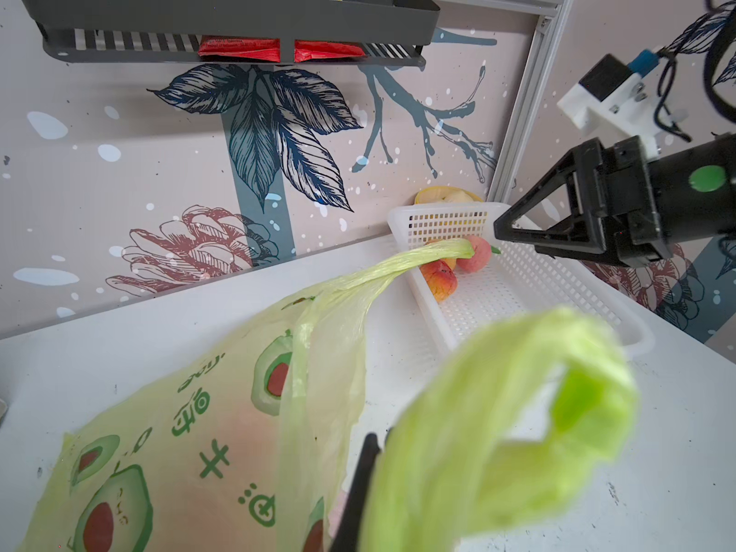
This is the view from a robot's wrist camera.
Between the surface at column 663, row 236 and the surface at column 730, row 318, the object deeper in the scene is the surface at column 730, row 318.
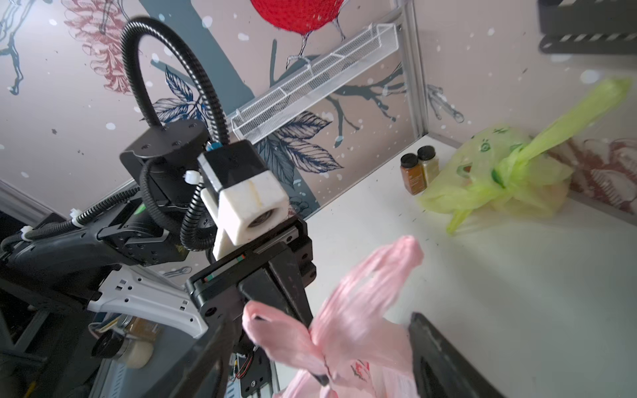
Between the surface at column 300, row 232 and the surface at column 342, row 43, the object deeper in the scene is the surface at column 342, row 43.
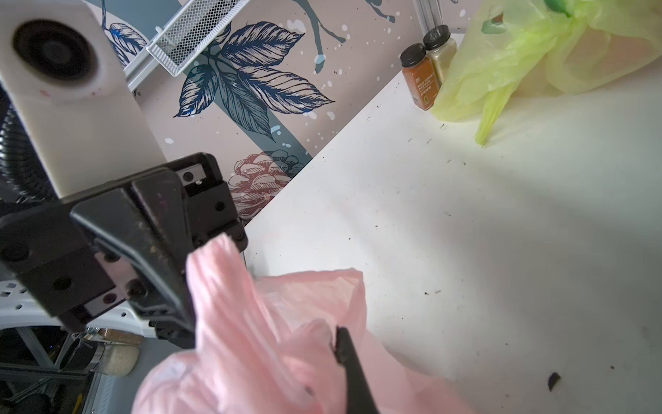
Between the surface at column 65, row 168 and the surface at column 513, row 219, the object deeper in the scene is the surface at column 513, row 219.
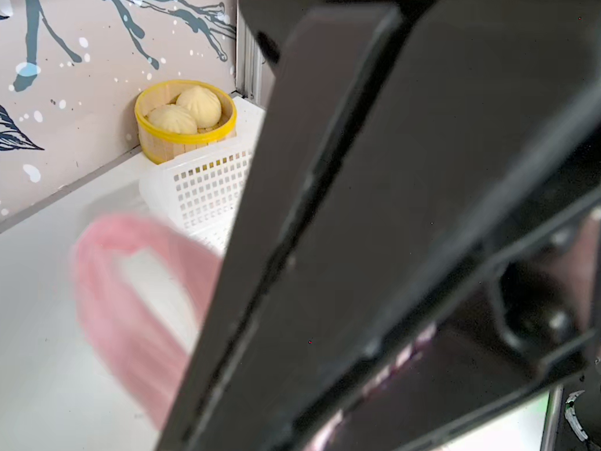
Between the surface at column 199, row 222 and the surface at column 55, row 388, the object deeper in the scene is the surface at column 199, row 222.
